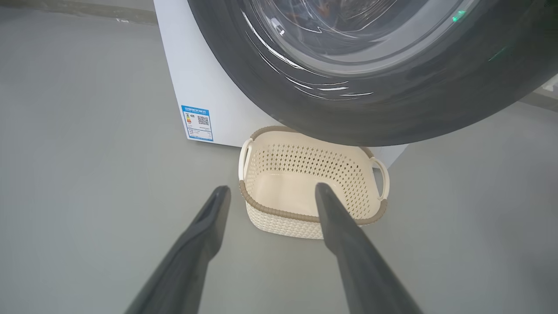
The nearer to the camera, of the cream basket at (x=279, y=213) and point (x=55, y=80), is the cream basket at (x=279, y=213).
From the camera's viewpoint, the farther of the white washing machine at (x=209, y=87) and the blue label at (x=197, y=123) is the blue label.
Point (x=64, y=164) has a depth from the camera of 49.5 centimeters.
